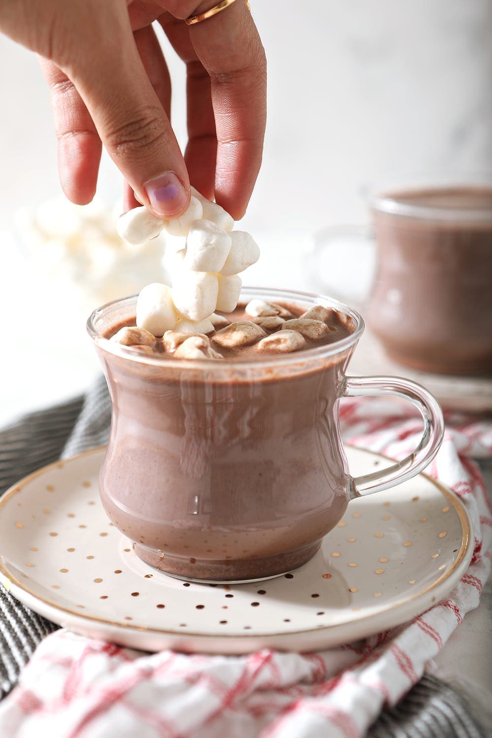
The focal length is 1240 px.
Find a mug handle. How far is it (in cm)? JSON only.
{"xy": [424, 443], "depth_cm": 40.9}
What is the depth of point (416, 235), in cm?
57.8
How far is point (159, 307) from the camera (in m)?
0.400
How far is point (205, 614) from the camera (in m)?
0.373
